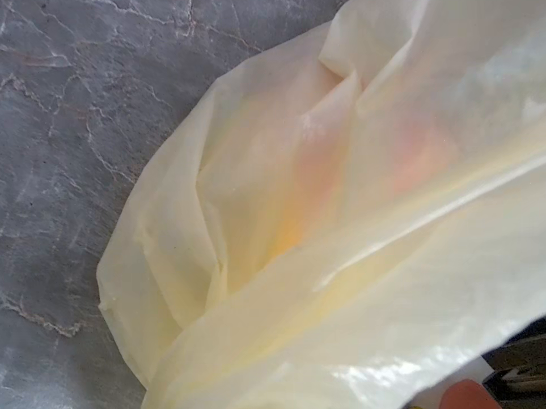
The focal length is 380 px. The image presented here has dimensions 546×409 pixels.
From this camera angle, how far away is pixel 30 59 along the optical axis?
0.115 meters

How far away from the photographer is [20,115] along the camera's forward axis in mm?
112

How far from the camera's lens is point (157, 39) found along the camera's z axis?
0.144m

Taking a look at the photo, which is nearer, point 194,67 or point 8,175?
point 8,175

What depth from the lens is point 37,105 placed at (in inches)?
4.57

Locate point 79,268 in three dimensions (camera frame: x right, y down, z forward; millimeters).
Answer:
(-68, 21, 122)

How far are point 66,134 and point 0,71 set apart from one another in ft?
0.090

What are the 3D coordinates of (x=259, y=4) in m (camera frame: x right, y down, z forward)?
(-0.007, -0.080, 0.174)

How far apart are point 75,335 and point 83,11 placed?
107 millimetres

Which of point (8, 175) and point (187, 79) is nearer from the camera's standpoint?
point (8, 175)

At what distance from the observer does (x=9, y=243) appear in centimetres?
10.8

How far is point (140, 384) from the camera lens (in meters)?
0.133

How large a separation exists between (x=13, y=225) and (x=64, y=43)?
0.061 meters

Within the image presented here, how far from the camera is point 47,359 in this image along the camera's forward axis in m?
0.113

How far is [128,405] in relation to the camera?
0.426 feet

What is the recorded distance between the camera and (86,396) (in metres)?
0.121

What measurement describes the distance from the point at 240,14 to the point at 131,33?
5.0 cm

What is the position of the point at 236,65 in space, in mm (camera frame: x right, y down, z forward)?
(-16, -54, 165)

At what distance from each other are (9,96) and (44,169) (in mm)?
24
